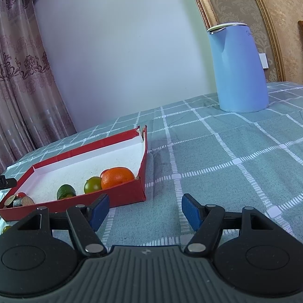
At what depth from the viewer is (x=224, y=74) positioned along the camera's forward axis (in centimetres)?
38.6

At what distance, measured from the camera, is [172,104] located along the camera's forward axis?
0.662 metres

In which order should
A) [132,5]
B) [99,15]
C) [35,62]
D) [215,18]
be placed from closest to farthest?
[215,18] < [132,5] < [99,15] < [35,62]

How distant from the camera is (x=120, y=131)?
0.516 meters

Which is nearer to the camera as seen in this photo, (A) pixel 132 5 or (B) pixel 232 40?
(B) pixel 232 40

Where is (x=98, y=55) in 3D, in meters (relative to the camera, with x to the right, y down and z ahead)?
(-0.371, -0.692, 1.074)

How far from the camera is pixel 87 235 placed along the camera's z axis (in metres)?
0.062

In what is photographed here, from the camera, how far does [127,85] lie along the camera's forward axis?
1141 millimetres

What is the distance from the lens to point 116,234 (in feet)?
0.573

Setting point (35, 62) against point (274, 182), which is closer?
point (274, 182)

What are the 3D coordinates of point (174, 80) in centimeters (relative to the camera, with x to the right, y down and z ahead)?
(15.0, -45.7, 104.7)

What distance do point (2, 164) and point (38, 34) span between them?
44.07 inches

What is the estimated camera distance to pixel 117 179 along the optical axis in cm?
21.3

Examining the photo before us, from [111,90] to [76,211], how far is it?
4.024 feet

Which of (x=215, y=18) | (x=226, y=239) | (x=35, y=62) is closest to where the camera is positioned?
(x=226, y=239)

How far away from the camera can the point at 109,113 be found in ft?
4.191

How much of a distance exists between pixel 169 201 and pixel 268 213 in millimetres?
114

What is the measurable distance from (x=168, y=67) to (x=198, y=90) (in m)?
0.241

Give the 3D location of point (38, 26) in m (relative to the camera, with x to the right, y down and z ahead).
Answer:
(-0.988, -1.126, 0.996)

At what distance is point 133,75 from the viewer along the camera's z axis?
1.097 m

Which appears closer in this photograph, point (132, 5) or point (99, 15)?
point (132, 5)

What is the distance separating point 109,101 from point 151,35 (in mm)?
572

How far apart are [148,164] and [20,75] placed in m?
1.226
